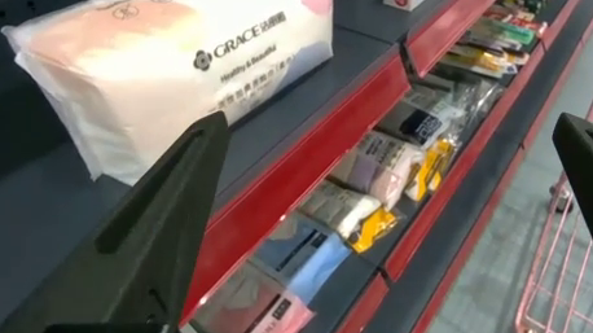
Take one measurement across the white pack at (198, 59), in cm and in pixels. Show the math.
Actual size ≈ 20.2 cm
Opposite edges: (56, 110), (332, 12)
Size in pixels = sqrt((332 - 56)^2 + (110 - 12)^2) = 293 px
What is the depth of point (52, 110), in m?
0.370
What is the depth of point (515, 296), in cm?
120.9
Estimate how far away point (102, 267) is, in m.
0.077
